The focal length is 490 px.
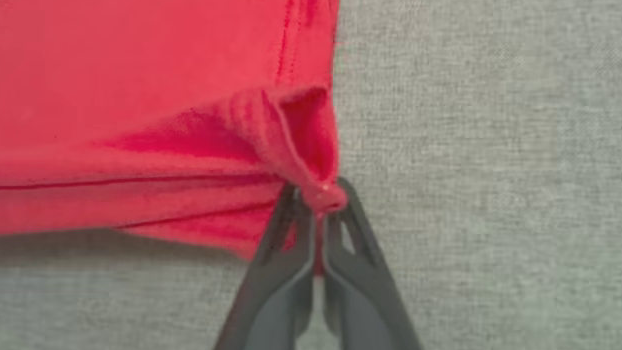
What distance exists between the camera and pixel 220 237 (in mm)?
135

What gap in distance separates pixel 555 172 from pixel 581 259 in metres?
0.023

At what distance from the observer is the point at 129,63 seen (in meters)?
0.168

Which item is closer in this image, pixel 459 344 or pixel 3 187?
pixel 459 344

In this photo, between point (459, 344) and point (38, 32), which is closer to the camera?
point (459, 344)

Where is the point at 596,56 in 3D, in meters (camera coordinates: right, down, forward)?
(0.084, -0.035, 0.142)

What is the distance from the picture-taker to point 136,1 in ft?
0.594

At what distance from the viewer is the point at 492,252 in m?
0.128

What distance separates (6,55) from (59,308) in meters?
0.100

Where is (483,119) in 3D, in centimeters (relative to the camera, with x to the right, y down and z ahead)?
(5.0, -1.6, 14.2)

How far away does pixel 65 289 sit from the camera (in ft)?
0.493

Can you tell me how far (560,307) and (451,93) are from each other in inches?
2.55

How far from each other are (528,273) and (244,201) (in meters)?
0.074

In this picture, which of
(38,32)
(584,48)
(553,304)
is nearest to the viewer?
(553,304)

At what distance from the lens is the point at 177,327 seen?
13.8 cm

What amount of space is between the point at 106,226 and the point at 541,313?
0.393ft

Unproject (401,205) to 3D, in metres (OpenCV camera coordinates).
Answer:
(0.025, 0.008, 0.137)

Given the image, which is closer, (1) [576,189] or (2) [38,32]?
(1) [576,189]

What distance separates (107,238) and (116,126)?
0.036 metres

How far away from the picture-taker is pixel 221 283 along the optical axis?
0.140m

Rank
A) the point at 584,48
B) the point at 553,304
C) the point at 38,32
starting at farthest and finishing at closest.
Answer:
1. the point at 38,32
2. the point at 584,48
3. the point at 553,304

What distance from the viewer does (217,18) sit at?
0.555 feet

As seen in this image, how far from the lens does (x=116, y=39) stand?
174mm
